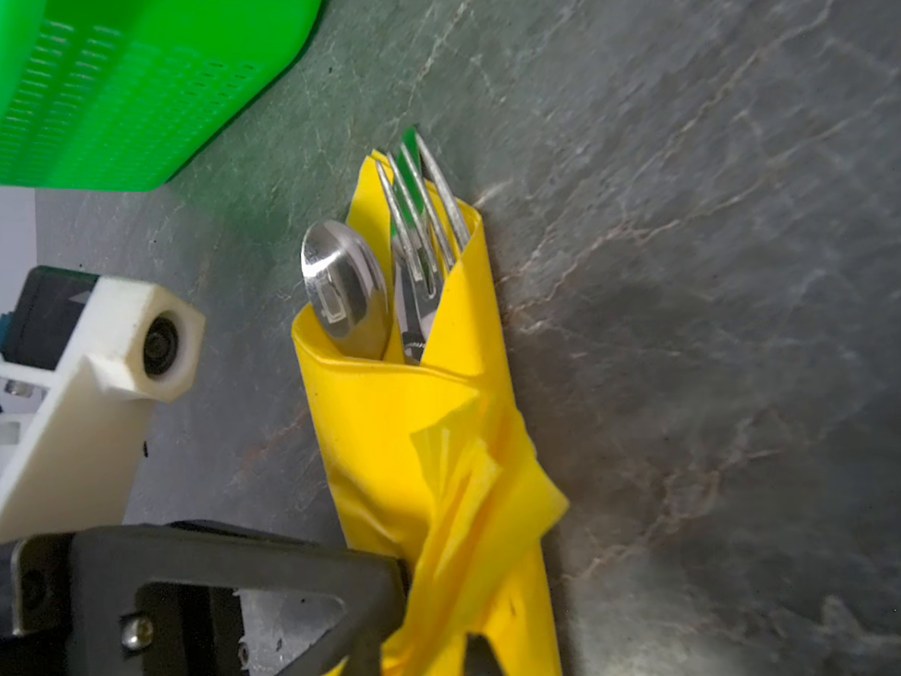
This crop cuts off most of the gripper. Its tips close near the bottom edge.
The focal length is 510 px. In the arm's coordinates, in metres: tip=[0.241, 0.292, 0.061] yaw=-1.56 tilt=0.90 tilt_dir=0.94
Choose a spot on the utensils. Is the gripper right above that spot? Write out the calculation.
Utensils: at (344, 286)
Spot straight below the gripper: (521, 604)
Gap right in the picture ≈ -0.059 m
Gap up in the picture ≈ 0.076 m
Picture right, in the arm's axes = (cos(yaw), sin(yaw)) = (cos(-1.56), sin(-1.56)) = (0.011, -1.000)
Picture up, in the arm's axes = (-sin(yaw), cos(yaw)) = (1.000, 0.011)
Move = gap right · picture right + gap up · picture up = -0.059 · (0.011, -1.000) + 0.076 · (1.000, 0.011) = (0.075, 0.060) m
New position = tip + move = (0.241, 0.292) + (0.075, 0.060) = (0.316, 0.352) m
Length of the move = √(0.075² + 0.060²) = 0.096 m
Lined up (within 0.02 m)? 0.096 ≥ 0.02, so no
